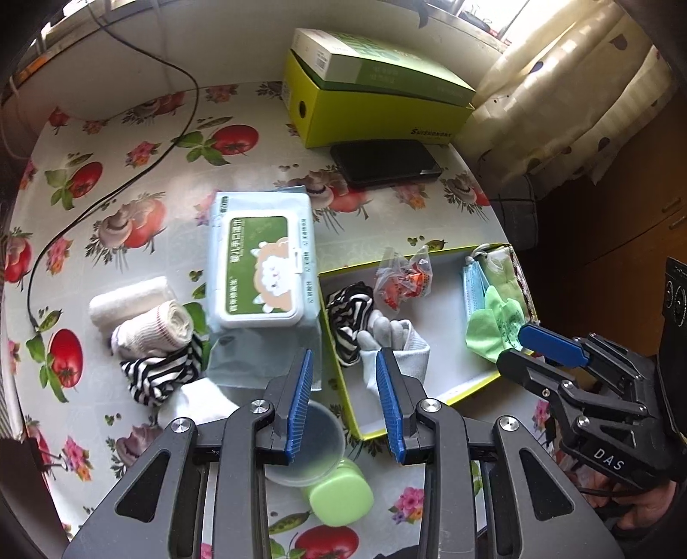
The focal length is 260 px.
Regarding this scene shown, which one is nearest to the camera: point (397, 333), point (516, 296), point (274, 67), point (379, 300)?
point (397, 333)

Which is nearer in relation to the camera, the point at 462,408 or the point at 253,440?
the point at 253,440

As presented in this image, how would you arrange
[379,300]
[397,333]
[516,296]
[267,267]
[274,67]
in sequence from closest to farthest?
1. [267,267]
2. [397,333]
3. [379,300]
4. [516,296]
5. [274,67]

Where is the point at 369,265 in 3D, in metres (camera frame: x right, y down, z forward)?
(0.026, -0.022, 0.252)

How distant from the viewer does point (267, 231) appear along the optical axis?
0.200 metres

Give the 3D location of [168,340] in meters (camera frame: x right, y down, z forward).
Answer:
(-0.135, 0.041, 0.171)

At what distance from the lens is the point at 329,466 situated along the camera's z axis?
0.166m

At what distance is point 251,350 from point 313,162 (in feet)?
0.815

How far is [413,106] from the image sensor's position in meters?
0.295

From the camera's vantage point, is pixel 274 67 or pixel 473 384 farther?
pixel 274 67

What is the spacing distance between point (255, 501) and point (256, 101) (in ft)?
1.551

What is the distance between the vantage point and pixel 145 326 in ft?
0.544

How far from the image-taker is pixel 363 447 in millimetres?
228

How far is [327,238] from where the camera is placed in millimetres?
285

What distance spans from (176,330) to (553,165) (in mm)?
993

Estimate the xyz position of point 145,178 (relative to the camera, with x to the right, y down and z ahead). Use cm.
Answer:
(-25.5, -14.3, 25.0)

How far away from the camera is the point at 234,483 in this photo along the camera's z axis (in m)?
0.048

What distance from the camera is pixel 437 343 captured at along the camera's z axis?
276 millimetres

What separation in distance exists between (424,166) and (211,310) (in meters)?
0.346

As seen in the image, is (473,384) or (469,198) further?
(469,198)

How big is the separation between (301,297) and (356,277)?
75 millimetres

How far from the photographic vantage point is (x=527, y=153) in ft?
1.242

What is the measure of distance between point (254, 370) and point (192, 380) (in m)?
0.062
